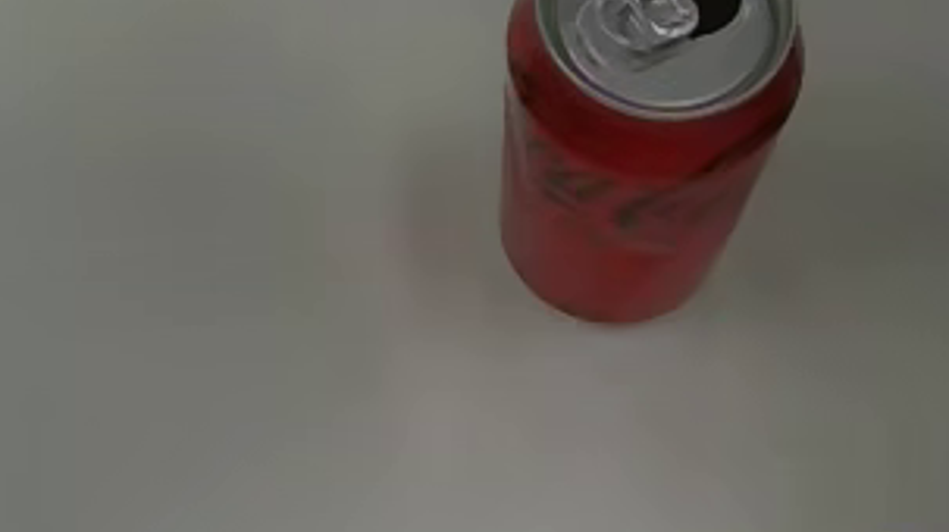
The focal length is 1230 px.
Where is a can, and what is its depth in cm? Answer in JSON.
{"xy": [643, 92], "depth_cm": 25.3}
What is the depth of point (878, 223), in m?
0.368
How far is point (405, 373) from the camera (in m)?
0.356
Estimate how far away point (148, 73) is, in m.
0.400
